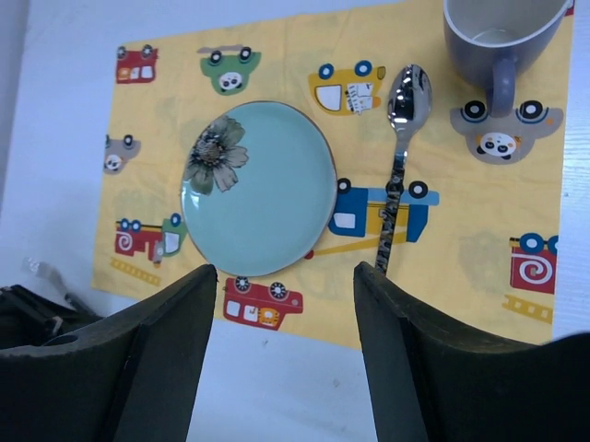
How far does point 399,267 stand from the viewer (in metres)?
0.360

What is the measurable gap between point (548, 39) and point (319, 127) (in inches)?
8.45

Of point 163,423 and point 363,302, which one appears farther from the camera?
point 363,302

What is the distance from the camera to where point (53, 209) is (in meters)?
0.573

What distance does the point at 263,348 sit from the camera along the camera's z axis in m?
0.414

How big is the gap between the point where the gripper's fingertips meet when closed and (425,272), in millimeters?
241

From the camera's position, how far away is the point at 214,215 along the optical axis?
441 mm

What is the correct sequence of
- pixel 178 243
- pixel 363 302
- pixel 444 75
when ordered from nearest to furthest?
pixel 363 302 → pixel 444 75 → pixel 178 243

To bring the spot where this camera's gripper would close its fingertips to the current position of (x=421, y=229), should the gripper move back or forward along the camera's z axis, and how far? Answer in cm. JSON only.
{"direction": "forward", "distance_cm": 20.5}

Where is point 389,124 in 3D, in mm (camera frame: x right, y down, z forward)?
(95, -102, 373)

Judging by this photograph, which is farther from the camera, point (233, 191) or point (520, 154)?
point (233, 191)

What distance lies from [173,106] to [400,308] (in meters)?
0.473

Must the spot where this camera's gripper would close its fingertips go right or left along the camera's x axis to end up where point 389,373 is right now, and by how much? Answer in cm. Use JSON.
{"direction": "right", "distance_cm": 2.9}

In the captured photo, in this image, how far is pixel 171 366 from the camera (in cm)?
9.6

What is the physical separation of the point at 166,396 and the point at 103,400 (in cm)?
3.2

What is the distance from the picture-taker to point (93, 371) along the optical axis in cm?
6.0

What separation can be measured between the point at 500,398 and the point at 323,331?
13.85 inches

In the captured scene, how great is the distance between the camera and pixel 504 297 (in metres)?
0.323

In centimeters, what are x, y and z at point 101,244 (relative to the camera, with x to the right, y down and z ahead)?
(-28.3, 3.0, 52.5)

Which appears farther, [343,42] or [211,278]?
[343,42]

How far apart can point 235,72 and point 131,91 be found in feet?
0.579

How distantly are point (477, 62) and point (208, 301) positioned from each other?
0.895 ft

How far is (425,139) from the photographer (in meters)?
0.358

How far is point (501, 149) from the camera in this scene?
0.331 m

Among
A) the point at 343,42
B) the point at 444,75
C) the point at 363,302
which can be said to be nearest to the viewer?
the point at 363,302

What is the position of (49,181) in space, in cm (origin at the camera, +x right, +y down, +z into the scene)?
(-40.0, -6.8, 58.2)

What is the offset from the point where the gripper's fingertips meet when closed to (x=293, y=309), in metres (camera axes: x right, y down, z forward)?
(0.002, 0.076, 0.252)
